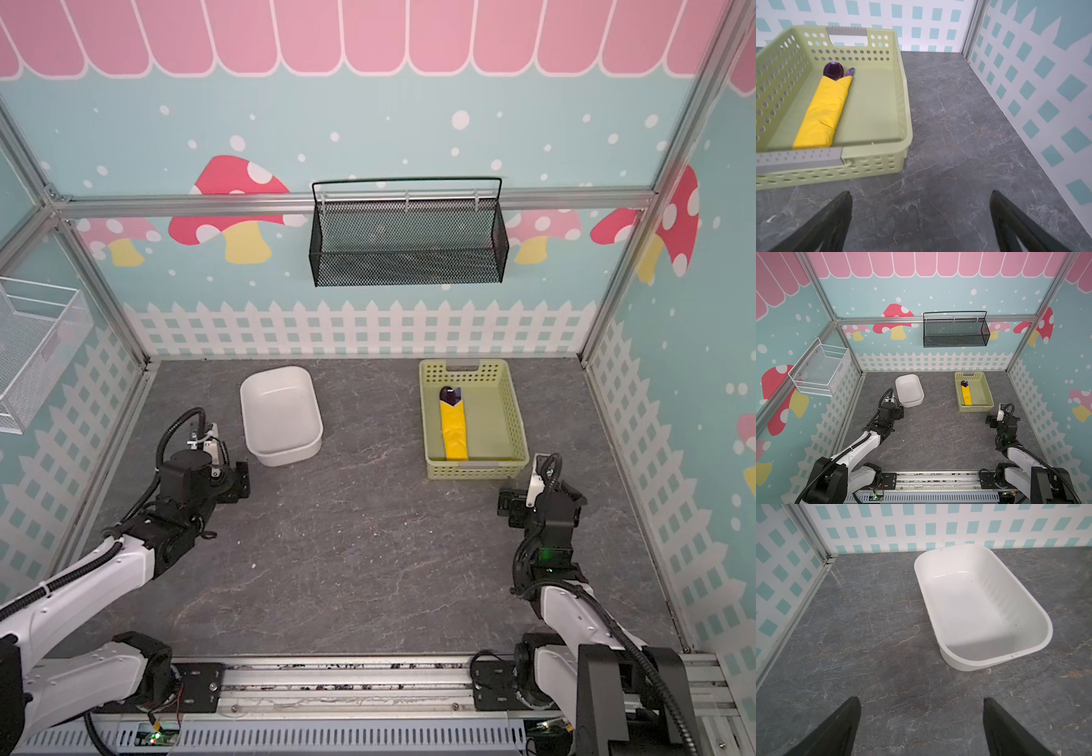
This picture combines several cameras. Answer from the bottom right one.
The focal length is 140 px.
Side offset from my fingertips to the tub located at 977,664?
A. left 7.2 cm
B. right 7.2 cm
B
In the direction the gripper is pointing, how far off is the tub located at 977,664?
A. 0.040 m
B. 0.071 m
B
